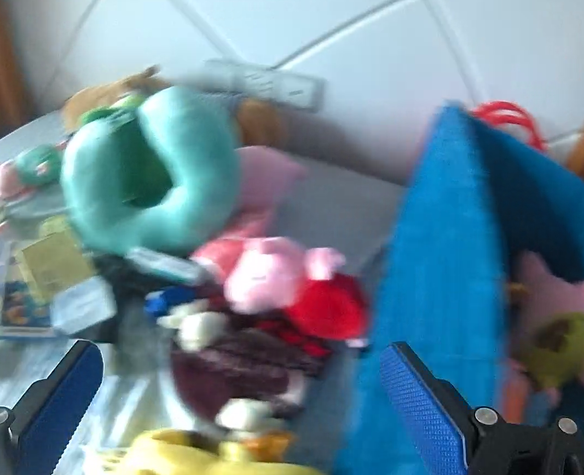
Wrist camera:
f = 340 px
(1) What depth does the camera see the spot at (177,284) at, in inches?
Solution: 18.0 inches
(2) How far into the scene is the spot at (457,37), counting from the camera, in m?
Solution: 0.507 meters
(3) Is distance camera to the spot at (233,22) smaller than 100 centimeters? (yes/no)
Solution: yes
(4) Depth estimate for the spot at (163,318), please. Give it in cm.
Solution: 39.2 centimeters
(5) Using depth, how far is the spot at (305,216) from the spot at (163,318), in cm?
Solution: 32.7 centimeters
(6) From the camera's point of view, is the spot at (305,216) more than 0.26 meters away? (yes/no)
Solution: yes
